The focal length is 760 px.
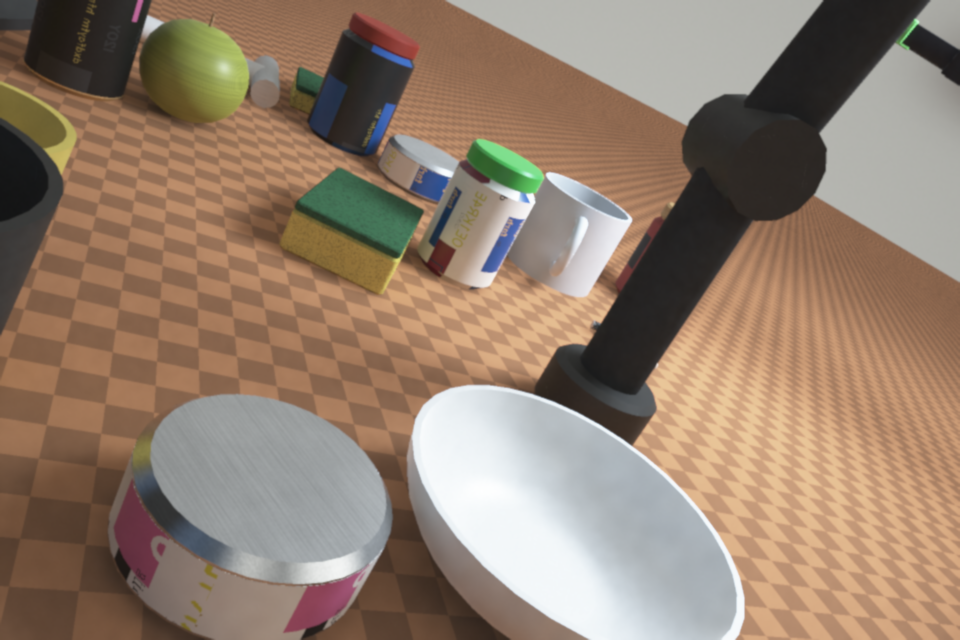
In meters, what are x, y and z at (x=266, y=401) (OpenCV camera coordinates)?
(-0.077, 0.029, 0.273)

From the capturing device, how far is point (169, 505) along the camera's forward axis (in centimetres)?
21.2

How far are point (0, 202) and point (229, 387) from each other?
15.7cm

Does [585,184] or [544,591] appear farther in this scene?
[585,184]

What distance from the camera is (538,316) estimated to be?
0.591 m

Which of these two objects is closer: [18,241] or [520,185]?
[18,241]

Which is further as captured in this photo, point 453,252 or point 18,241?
point 453,252

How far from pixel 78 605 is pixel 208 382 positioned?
12.6cm

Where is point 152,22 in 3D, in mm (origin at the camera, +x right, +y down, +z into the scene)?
(-308, -280, 716)

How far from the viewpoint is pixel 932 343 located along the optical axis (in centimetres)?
156.0

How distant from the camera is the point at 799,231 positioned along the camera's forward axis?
2.369 metres

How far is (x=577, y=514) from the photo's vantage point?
0.356 metres

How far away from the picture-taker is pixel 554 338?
1.859 feet

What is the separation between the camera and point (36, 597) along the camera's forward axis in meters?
0.209

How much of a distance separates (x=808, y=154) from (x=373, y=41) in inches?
17.32

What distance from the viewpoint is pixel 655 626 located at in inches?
12.02

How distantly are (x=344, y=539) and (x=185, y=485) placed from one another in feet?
0.162
